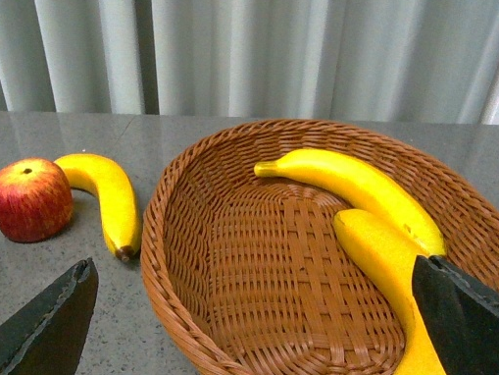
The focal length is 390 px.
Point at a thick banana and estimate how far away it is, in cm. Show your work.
Position in the image: (340, 174)
Edge pixels: (283, 156), (435, 225)
Span in pixels = sqrt((435 - 283)^2 + (225 - 156)^2) = 167 px
Actual span ≈ 15.6 cm
Depth = focal length * actual span / span in pixels = 390 * 15.6 / 167 = 36.4 cm
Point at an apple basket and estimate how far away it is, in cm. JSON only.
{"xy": [257, 293], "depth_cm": 28.5}
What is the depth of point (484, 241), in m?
0.276
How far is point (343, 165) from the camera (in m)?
0.378
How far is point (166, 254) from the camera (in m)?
0.248
